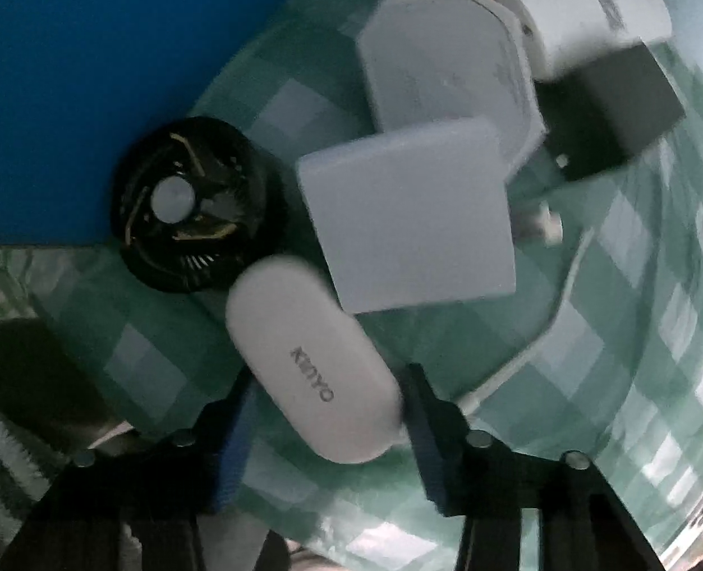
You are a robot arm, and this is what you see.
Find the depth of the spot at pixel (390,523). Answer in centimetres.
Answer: 12.9 cm
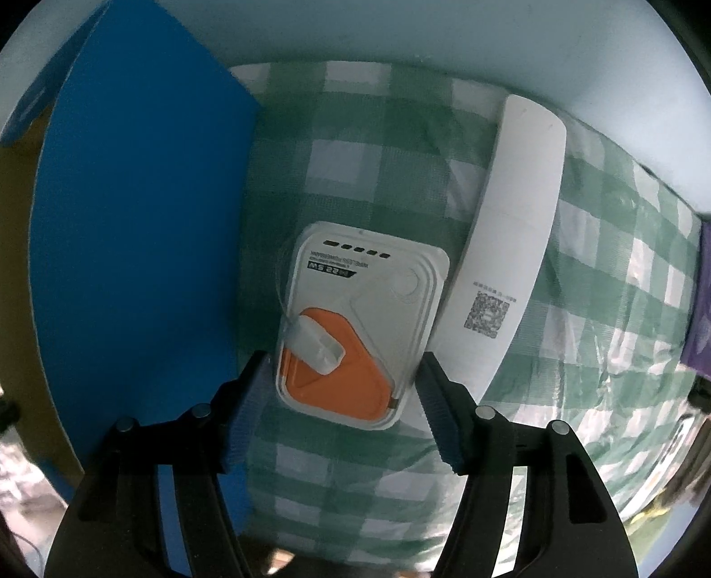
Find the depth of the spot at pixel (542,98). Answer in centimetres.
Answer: 8.6 cm
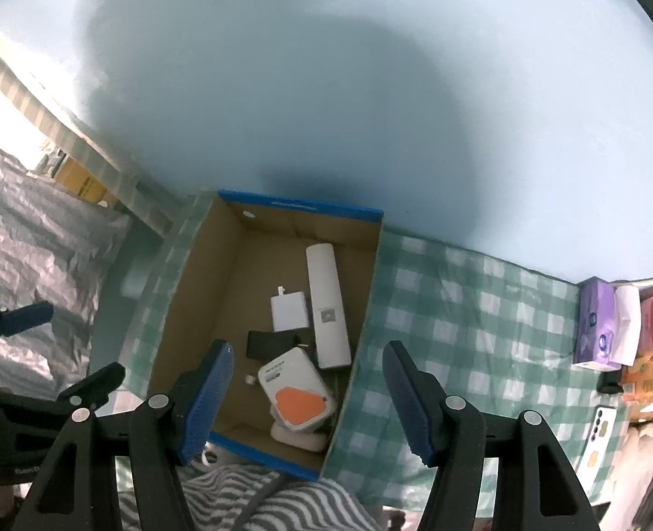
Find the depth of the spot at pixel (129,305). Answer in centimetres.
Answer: 66.6 cm
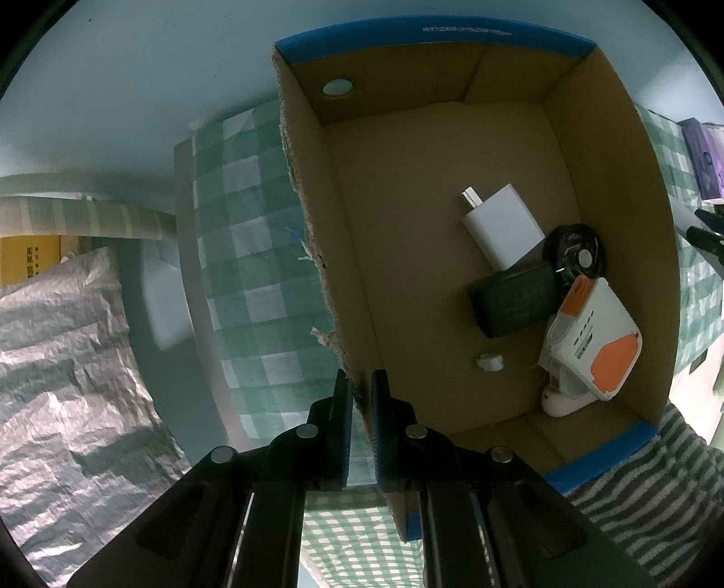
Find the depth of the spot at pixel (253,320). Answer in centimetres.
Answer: 23.1 cm
